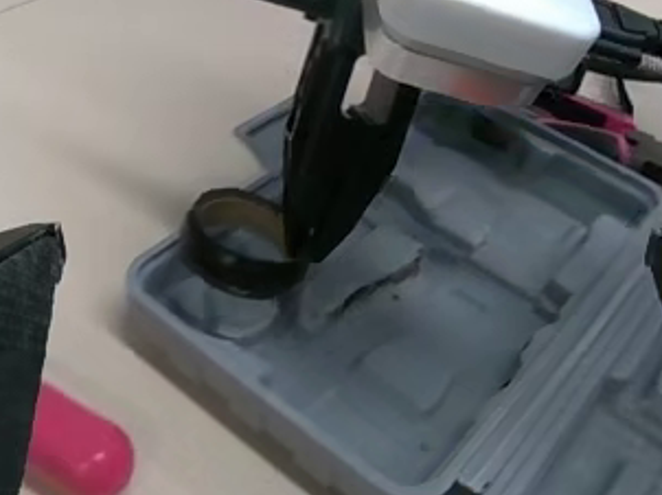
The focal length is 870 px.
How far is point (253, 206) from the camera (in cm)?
28.0
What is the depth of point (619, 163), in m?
0.385
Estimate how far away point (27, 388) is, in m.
0.088
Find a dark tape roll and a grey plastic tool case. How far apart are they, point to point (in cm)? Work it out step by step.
Dark tape roll: at (222, 213), depth ≈ 27.8 cm
Grey plastic tool case: at (481, 344), depth ≈ 28.9 cm
Offset in the image plane ≈ 9.6 cm
Depth offset = 28.9 − 27.8 = 1.1 cm
Straight-line distance = √(offset in the image plane² + depth offset²) = √(9.6² + 1.1²) = 9.7 cm
